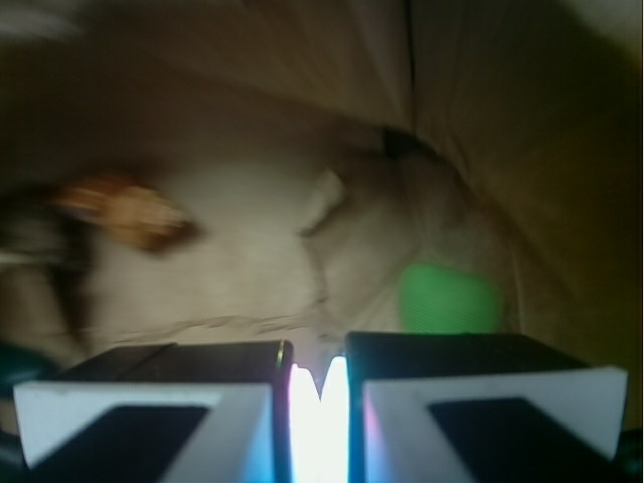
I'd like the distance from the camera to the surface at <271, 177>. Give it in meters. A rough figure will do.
0.16 m
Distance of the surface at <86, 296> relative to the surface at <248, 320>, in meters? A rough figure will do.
0.08 m
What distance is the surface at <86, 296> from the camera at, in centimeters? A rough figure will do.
15 cm
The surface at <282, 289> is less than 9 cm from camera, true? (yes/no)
no
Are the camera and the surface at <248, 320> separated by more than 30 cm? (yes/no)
no
